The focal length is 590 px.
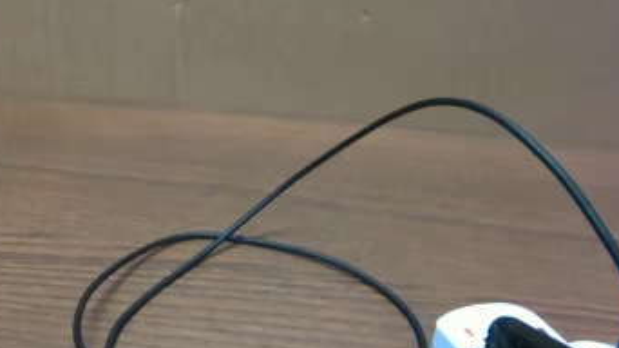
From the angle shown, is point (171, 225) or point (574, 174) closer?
point (171, 225)

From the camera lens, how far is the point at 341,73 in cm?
61.6

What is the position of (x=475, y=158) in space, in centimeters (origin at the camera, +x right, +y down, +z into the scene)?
(15.0, -1.6, 58.8)

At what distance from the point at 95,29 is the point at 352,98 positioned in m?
0.287

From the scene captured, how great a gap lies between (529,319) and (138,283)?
23.4cm

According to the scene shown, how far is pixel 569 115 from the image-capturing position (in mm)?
623

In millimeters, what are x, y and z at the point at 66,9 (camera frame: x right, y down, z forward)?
(-265, -179, 596)

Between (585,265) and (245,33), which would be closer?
(585,265)

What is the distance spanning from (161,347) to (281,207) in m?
0.173

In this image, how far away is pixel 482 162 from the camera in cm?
58.1

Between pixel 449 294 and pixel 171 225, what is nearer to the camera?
pixel 449 294

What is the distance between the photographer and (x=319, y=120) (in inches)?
25.05

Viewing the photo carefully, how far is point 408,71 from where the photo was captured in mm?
612

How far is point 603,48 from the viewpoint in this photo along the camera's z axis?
59.2 centimetres

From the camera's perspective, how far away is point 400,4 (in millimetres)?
581

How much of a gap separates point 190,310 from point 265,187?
161mm

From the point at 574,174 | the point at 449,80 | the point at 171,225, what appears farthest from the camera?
the point at 449,80

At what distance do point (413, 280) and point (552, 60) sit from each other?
0.300 metres

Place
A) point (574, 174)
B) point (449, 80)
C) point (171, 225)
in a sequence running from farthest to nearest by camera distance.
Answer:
1. point (449, 80)
2. point (574, 174)
3. point (171, 225)

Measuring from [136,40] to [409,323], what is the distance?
408 millimetres

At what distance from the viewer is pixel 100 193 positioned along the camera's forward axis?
47.3 cm

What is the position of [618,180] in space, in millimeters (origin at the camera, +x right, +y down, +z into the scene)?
(265, 3, 573)

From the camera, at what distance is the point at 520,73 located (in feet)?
1.990
